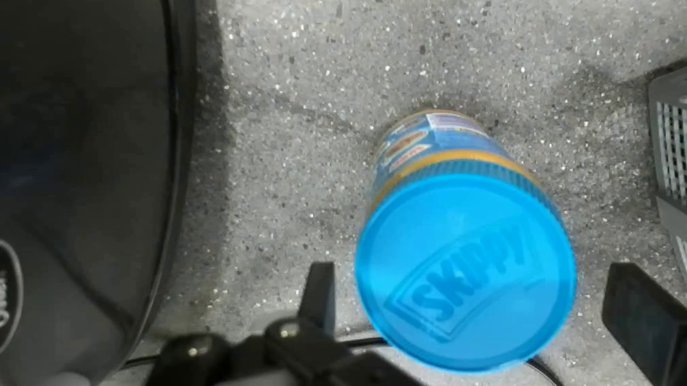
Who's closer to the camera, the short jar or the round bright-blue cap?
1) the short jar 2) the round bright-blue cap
2

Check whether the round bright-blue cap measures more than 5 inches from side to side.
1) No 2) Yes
1

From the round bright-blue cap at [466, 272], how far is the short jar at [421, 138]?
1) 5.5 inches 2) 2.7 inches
2

